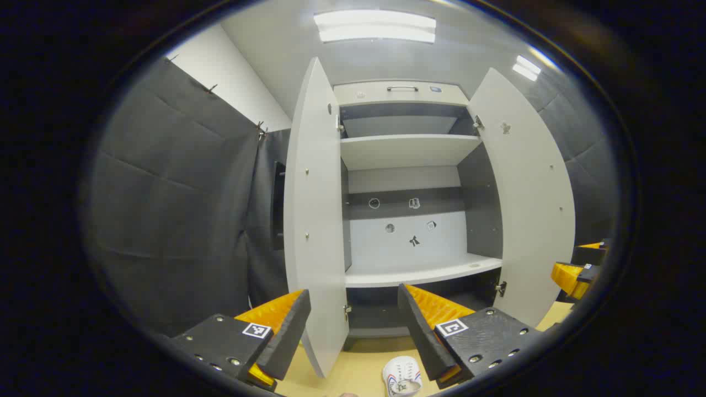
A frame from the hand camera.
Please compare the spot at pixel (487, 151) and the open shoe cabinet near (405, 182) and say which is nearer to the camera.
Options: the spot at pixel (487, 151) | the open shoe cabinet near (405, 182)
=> the spot at pixel (487, 151)
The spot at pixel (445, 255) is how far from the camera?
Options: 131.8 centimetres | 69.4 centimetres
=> 69.4 centimetres
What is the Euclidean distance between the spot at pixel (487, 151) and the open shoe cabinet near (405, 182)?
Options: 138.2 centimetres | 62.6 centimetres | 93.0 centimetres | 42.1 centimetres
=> 42.1 centimetres
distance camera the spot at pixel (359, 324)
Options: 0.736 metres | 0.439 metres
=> 0.439 metres
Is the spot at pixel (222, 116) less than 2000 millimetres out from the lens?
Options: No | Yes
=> Yes
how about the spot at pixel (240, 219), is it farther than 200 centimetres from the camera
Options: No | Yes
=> No
